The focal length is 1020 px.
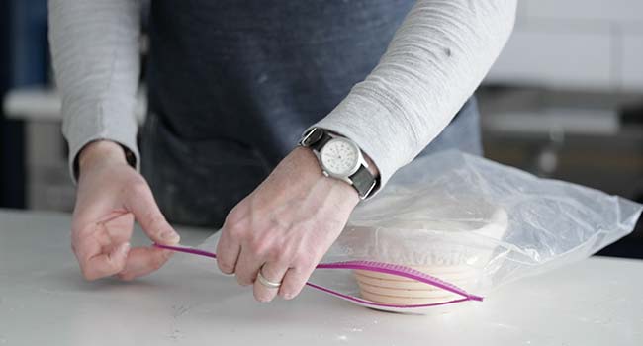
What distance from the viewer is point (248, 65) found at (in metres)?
1.15

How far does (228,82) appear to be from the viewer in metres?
1.17

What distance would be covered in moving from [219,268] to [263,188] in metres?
0.08

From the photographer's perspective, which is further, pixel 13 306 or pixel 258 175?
pixel 258 175

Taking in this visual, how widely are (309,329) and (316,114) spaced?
429 mm

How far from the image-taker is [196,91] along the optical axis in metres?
1.21

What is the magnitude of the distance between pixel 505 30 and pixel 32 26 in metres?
2.16

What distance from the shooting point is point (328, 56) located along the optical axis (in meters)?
1.15

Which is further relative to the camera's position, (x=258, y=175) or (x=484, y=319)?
(x=258, y=175)

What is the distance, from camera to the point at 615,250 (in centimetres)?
219

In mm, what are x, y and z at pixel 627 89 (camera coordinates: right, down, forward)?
(784, -214, 2602)

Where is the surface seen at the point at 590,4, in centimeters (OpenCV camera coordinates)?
(70, -44, 265)

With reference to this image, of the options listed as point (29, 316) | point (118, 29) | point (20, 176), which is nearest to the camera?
point (29, 316)

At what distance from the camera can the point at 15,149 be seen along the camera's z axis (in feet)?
8.97

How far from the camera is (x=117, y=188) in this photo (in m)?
0.94

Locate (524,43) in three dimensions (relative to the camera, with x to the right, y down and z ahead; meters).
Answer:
(0.55, -0.35, 2.72)

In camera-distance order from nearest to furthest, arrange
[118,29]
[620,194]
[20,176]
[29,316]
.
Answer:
[29,316] → [118,29] → [620,194] → [20,176]

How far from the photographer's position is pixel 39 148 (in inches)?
106

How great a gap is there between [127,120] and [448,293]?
41 centimetres

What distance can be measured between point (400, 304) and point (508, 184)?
215mm

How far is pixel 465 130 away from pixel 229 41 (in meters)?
0.32

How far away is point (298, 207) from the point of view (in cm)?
78

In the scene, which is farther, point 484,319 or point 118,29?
point 118,29
